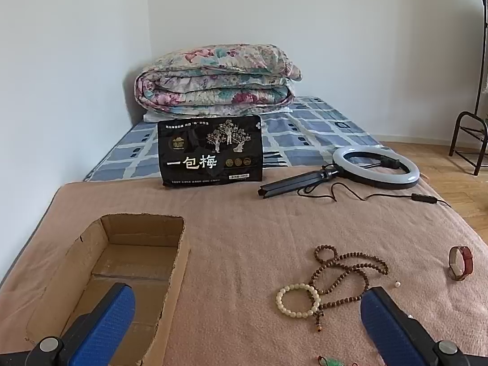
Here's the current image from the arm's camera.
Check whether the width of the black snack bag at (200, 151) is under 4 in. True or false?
False
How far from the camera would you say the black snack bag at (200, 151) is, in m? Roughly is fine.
0.60 m
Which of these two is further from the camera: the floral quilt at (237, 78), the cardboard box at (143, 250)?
The floral quilt
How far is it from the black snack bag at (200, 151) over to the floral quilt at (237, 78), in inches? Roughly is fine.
27 in
